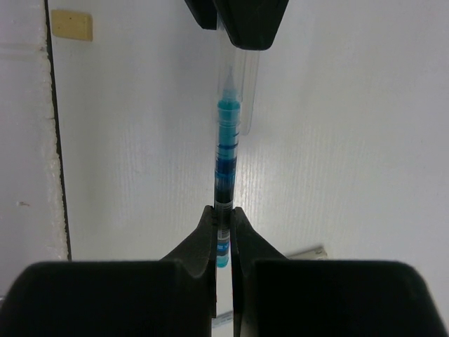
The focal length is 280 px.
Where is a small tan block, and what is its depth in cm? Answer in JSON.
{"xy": [69, 24], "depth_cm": 25.3}
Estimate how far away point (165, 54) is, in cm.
26.6
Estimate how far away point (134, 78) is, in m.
0.272
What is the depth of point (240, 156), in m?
0.292
